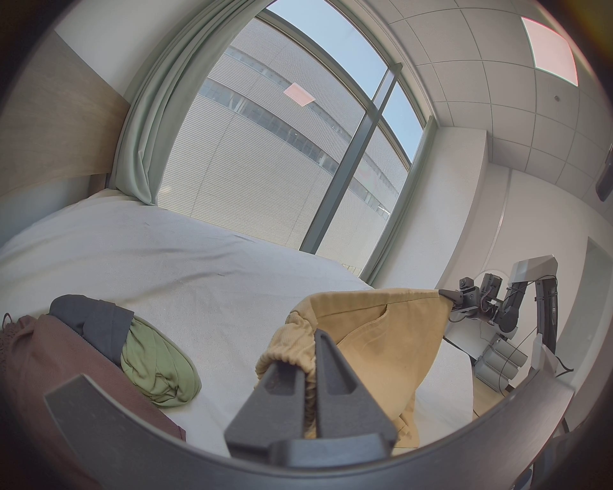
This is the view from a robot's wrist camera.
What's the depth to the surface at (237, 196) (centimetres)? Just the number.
111.4
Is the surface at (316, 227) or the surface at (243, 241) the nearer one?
surface at (243, 241)
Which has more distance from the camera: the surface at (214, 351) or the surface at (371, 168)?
surface at (371, 168)
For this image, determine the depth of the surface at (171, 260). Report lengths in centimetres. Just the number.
41.7
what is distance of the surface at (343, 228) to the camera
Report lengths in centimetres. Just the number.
170.4
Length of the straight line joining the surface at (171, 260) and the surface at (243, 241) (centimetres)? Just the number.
53.7
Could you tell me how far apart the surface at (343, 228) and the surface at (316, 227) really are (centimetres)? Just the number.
33.0
